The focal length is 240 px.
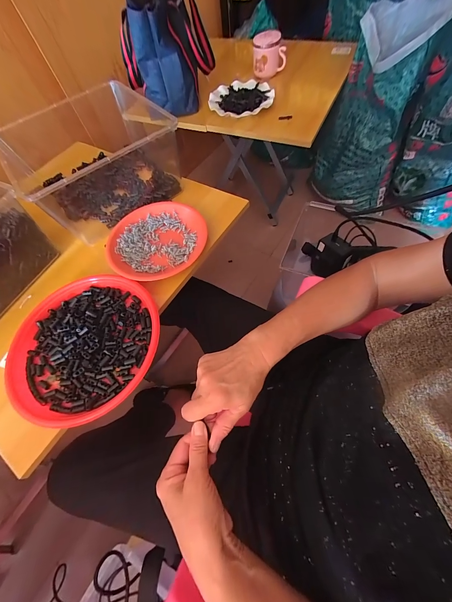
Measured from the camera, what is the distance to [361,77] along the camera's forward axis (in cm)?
68.5

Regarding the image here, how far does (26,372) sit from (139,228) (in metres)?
0.321

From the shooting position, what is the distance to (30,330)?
0.411 meters

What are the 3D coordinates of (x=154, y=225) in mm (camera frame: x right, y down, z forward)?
(-151, -159, 510)

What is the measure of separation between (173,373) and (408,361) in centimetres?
73.2

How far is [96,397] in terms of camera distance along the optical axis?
0.354 metres

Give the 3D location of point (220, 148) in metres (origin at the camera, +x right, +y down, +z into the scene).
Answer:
(-0.027, -0.737, 1.165)

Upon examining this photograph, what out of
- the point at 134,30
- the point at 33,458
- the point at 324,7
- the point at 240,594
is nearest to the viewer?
the point at 240,594

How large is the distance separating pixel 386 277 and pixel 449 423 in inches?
7.41

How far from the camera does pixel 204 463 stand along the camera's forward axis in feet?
0.846

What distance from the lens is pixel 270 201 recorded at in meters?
1.090

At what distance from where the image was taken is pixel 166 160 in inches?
24.39

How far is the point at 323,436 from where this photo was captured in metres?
0.257

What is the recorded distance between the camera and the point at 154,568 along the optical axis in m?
0.372

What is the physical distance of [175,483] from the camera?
0.831 feet

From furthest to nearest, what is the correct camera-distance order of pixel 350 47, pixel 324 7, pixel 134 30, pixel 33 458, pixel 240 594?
pixel 324 7, pixel 350 47, pixel 134 30, pixel 33 458, pixel 240 594

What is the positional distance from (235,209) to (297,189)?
74.0cm

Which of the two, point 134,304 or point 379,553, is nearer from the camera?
point 379,553

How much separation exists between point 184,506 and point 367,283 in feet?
1.092

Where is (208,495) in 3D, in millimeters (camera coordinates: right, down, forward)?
(-18, 190, 236)

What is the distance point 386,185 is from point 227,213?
0.776m

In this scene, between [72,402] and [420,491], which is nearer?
[420,491]

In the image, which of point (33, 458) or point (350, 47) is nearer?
point (33, 458)
